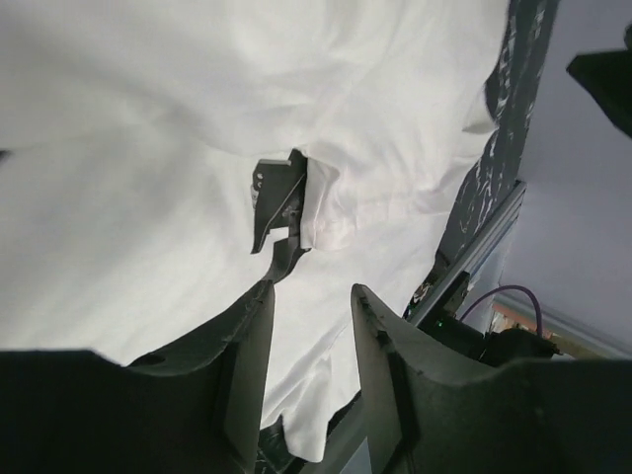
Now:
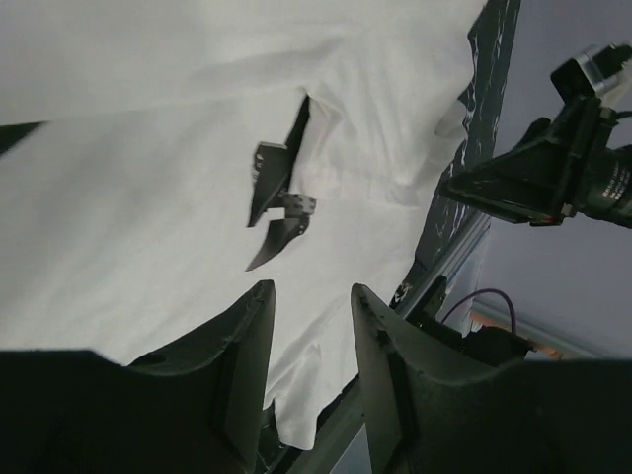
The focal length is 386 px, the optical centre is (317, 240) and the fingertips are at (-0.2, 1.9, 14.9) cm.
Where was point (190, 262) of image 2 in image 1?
[190, 289]
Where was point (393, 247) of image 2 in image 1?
[412, 251]
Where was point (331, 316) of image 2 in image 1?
[342, 328]
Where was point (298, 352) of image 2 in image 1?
[307, 366]
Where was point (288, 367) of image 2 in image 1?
[297, 382]
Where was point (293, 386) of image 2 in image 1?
[302, 400]
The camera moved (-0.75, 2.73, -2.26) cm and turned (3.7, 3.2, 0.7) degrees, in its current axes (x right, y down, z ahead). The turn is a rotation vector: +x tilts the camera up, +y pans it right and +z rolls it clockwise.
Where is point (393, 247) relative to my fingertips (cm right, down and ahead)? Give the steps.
In image 1: (412, 251)
Lens distortion: small
With the camera's turn undone = (412, 251) rotated by (-3.7, -3.2, -0.7) degrees = (390, 275)
Shift in y = 275 − 247 = 28 px
Pixels from centre = 275 − 240 = 35 px
Depth = (focal length × move down − pixels from centre × move ahead) / shift = (386 × 2.73 − 35 × (-2.26)) / 28 = (1053.78 − (-79.1)) / 28 = 1132.88 / 28 = 40.5 cm
Right of the camera = (x − centre x) × depth / focal length = (393 − 317) × 40.5 / 386 = 8.0 cm
Down from the camera = (y − centre y) × depth / focal length = (247 − 240) × 40.5 / 386 = 0.7 cm
From the fingertips = (right, down, depth) − fingertips = (8.0, 0.7, 40.5) − (-0.2, 1.9, 14.9) = (8.2, -1.2, 25.6) cm
Is that point where the fingertips would close? no
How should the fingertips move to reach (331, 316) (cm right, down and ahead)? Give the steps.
In image 1: (342, 328)
Lens distortion: small
With the camera's turn undone = (342, 328) rotated by (-3.7, -3.2, -0.7) degrees = (322, 354)
Shift in y = 354 − 316 = 38 px
Pixels from centre = 354 − 240 = 114 px
Depth = (focal length × move down − pixels from centre × move ahead) / shift = (386 × 2.73 − 114 × (-2.26)) / 38 = (1053.78 − (-257.64)) / 38 = 1311.42 / 38 = 34.5 cm
Right of the camera = (x − centre x) × depth / focal length = (331 − 317) × 34.5 / 386 = 1.3 cm
Down from the camera = (y − centre y) × depth / focal length = (316 − 240) × 34.5 / 386 = 6.8 cm
From the fingertips = (right, down, depth) − fingertips = (1.3, 6.8, 34.5) − (-0.2, 1.9, 14.9) = (1.5, 4.9, 19.6) cm
Is that point where the fingertips would close? no
